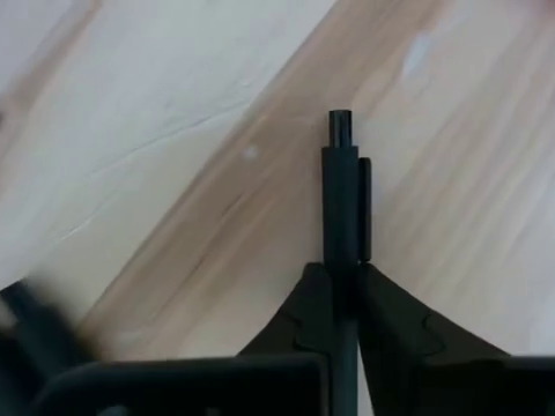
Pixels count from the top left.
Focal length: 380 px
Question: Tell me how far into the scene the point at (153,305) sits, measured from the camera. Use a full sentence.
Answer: The distance between the lens and the point at (153,305) is 0.095 m.

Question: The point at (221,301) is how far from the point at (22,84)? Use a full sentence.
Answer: Measured point to point, the point at (22,84) and the point at (221,301) are 0.066 m apart.

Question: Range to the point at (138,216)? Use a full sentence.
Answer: In this image, the depth of the point at (138,216) is roughly 0.092 m.

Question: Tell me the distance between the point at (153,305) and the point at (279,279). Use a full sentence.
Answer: distance from the point at (153,305) to the point at (279,279) is roughly 0.032 m

